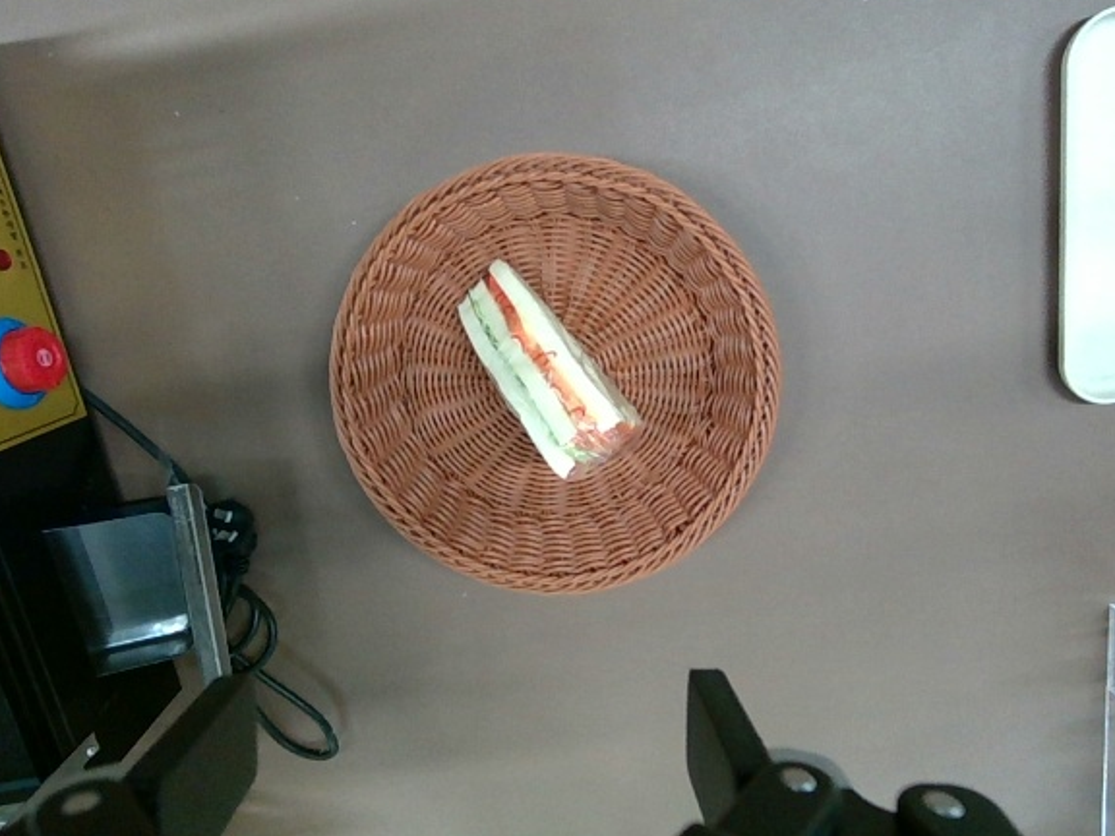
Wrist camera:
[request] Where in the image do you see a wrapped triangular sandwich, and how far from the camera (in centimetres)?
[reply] (546, 372), 46.1cm
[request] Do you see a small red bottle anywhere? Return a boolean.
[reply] False
